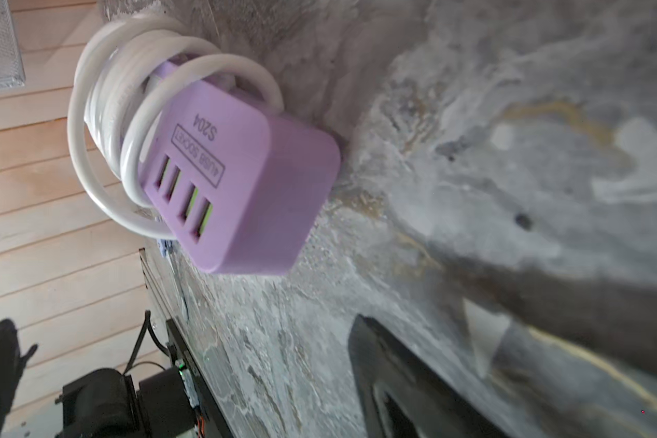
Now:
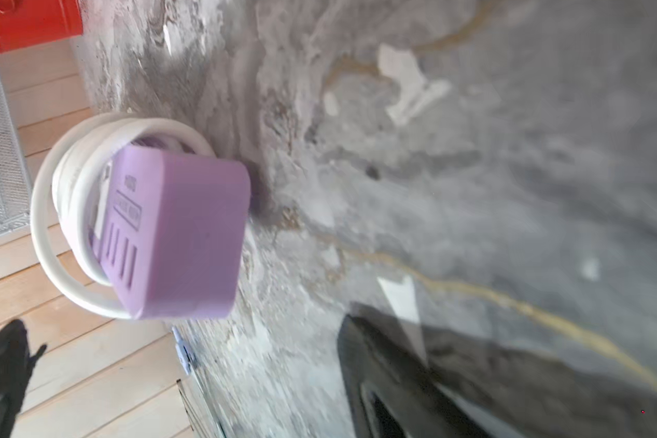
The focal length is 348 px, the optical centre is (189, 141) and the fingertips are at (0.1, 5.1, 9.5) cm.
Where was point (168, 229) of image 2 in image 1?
[261, 201]
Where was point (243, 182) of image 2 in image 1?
[334, 161]
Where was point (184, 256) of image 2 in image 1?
[264, 225]
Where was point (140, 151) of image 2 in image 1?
[229, 101]
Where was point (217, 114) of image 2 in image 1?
[305, 67]
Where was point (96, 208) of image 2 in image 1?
[147, 132]
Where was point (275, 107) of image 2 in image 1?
[408, 100]
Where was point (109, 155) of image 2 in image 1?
[179, 87]
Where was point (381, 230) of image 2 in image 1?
[498, 268]
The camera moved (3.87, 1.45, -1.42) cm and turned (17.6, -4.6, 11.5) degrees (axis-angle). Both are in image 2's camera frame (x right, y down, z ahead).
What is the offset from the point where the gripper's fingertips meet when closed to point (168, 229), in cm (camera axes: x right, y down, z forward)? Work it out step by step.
Same point in image 1: (261, 201)
Lens distortion: small
Without the rotation = (261, 201) rotated by (-17.6, 4.6, -11.5) degrees = (323, 302)
Disparity in x = 323 - 168 = 155 px
Pixels from centre = 323 - 189 = 134 px
Depth = (focal length * move right - pixels from centre * move ahead) / disparity = (348 * 3.87 - 134 * (-1.42)) / 155 = (1346.76 - (-190.28)) / 155 = 1537.04 / 155 = 9.9 cm
Right of the camera: about -0.6 cm
Down from the camera: about 2.3 cm
From the fingertips = (right, down, depth) - fingertips = (-0.6, 2.3, 9.9) - (0.1, 5.1, 9.5) = (-0.7, -2.8, 0.4) cm
Between the fingers? no
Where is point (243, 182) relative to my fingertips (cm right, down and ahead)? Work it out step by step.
Same point in image 1: (334, 161)
Lens distortion: small
Without the rotation = (334, 161) rotated by (-17.6, 4.6, -11.5) degrees = (390, 240)
Disparity in x = 390 - 243 = 147 px
Pixels from centre = 390 - 189 = 201 px
Depth = (focal length * move right - pixels from centre * move ahead) / disparity = (348 * 3.87 - 201 * (-1.42)) / 147 = (1346.76 - (-285.42)) / 147 = 1632.18 / 147 = 11.1 cm
Right of the camera = (x - centre x) * depth / focal length = (243 - 189) * 11.1 / 348 = 1.7 cm
Down from the camera = (y - centre y) * depth / focal length = (182 - 141) * 11.1 / 348 = 1.3 cm
From the fingertips = (right, down, depth) - fingertips = (1.7, 1.3, 11.1) - (0.1, 5.1, 9.5) = (1.6, -3.8, 1.6) cm
Between the fingers? no
